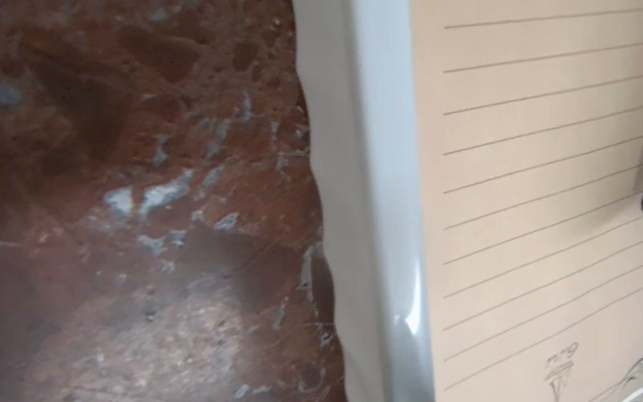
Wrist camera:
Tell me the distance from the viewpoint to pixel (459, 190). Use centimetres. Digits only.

16.6

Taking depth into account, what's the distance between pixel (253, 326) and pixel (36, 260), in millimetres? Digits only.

55

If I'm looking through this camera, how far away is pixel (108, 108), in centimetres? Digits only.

12.4

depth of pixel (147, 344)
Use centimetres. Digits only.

14.5

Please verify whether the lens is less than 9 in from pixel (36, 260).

Yes

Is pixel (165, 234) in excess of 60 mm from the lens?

Yes

